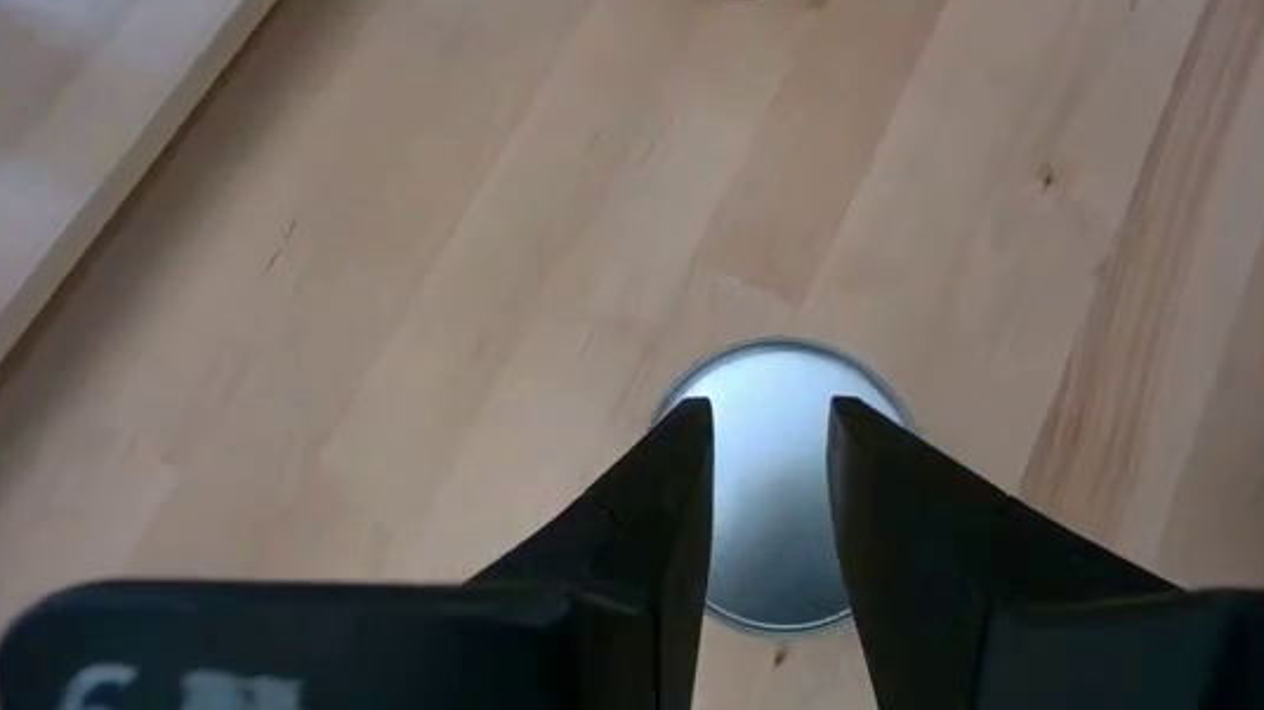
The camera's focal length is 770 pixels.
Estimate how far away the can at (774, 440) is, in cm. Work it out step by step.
Actual span ≈ 6.6 cm
Opposite edges: (718, 620), (805, 343)
Apparent span = √((805 - 718)² + (620 - 343)²) = 290 px
Depth = focal length · actual span / apparent span = 770 · 6.6 / 290 = 17.5 cm
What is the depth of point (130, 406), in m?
0.299
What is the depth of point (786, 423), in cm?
18.0
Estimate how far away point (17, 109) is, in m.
0.298
